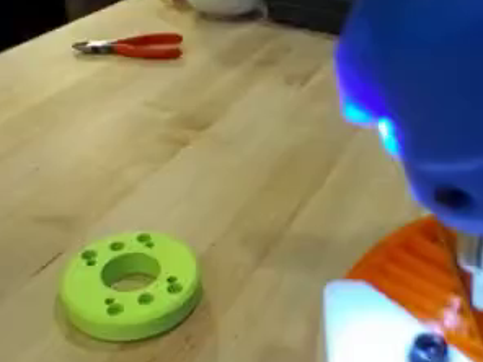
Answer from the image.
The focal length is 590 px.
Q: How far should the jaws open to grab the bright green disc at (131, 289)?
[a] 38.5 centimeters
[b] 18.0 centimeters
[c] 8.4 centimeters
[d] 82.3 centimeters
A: [c]
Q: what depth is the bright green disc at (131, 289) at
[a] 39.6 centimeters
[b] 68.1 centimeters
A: [a]
